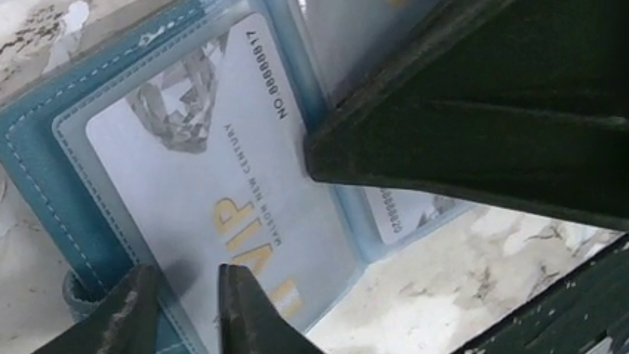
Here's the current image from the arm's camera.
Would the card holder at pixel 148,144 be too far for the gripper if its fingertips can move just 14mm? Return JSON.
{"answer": true}

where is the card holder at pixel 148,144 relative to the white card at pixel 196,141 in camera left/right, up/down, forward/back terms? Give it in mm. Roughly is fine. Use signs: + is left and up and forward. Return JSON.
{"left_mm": 11, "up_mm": -1, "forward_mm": -5}

